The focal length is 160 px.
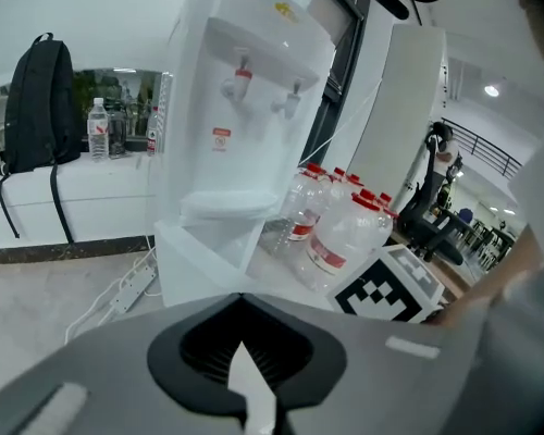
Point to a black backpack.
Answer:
(40, 92)

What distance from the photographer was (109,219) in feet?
1.397

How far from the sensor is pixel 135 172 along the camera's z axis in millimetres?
423

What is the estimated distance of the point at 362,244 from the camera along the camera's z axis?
0.647 m

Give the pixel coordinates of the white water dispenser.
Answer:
[246, 114]

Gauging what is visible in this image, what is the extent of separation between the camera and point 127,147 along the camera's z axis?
1.719 feet

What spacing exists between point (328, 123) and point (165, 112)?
149.4 cm

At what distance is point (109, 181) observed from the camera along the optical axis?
14.72 inches

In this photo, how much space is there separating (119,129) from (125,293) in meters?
0.629

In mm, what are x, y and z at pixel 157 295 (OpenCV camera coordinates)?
(-402, 288, 467)

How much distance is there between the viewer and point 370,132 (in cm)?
111.7

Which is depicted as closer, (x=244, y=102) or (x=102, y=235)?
(x=244, y=102)

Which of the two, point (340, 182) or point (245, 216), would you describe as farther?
point (340, 182)

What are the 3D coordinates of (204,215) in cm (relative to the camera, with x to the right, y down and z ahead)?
(-12.7, -0.3, 28.8)

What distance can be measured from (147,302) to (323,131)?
1696 millimetres

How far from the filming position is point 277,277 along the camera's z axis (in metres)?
0.799

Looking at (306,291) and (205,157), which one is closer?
(205,157)

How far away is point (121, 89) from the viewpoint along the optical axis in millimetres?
389

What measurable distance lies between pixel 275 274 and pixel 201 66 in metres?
0.825
